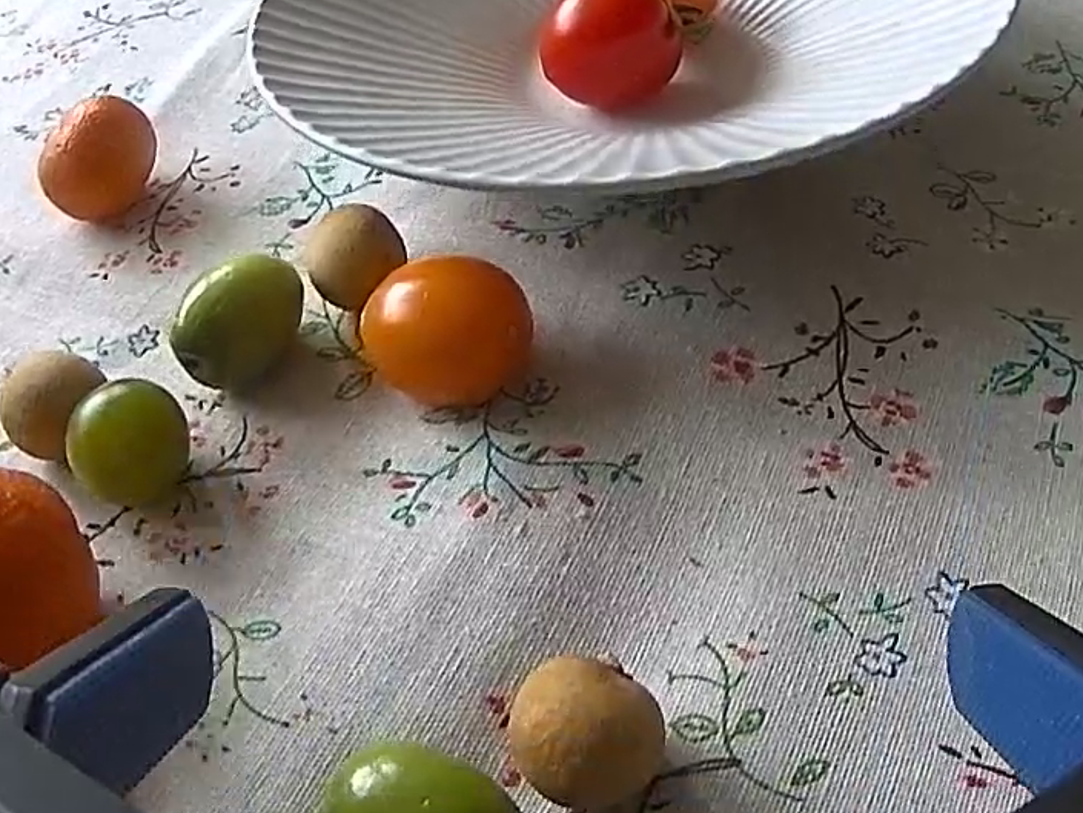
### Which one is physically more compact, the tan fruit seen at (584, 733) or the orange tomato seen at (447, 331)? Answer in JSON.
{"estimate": "tan fruit"}

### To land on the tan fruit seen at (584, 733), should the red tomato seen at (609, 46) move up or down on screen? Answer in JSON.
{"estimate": "down"}

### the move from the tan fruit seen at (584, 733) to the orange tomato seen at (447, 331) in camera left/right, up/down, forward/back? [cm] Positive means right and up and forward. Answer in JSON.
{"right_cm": -2.7, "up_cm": 6.2, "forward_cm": 6.1}

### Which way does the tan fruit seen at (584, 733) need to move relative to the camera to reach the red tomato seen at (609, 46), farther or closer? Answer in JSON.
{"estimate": "farther"}

